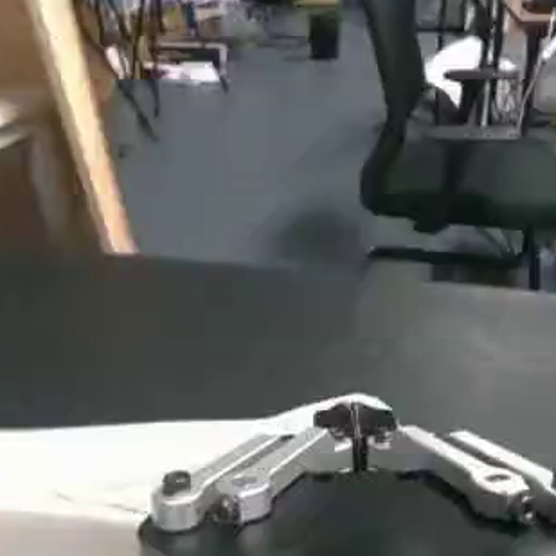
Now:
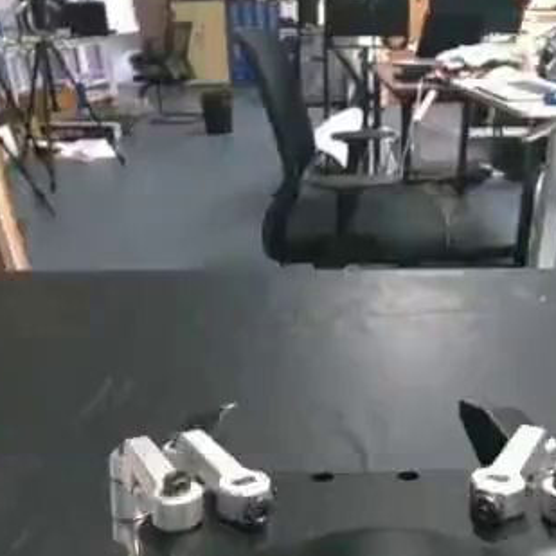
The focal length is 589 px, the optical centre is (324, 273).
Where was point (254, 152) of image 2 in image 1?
[361, 81]
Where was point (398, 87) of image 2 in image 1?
[526, 18]
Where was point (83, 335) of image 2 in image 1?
[131, 359]
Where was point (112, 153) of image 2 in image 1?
[216, 78]
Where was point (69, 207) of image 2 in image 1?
[171, 136]
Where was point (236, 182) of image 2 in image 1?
[339, 114]
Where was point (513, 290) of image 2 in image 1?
out of view
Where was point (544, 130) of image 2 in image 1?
out of view
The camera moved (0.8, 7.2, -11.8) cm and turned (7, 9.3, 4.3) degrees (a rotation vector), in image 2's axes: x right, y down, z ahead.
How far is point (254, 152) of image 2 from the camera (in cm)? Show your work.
Same point in image 1: (361, 81)
Lens distortion: small
With the camera's turn undone = (361, 81) rotated by (-7, -9.3, -4.3) degrees = (254, 159)
Shift in y = 159 − 152 = 7 px, too small to triangulate
Estimated depth ≈ 464.1 cm
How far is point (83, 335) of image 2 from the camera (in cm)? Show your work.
Same point in image 1: (131, 359)
Lens distortion: small
With the camera's turn undone = (131, 359) rotated by (-7, -9.3, -4.3) degrees = (21, 463)
Shift in y = 463 − 335 = 128 px
Pixels from centre = 463 − 273 = 190 px
Depth = (focal length × move down − pixels from centre × move ahead) ÷ shift = (589 × 7.2 − 190 × (-11.8)) ÷ 128 = (4240.8 − (-2242)) ÷ 128 = 6482.8 ÷ 128 = 50.6 cm
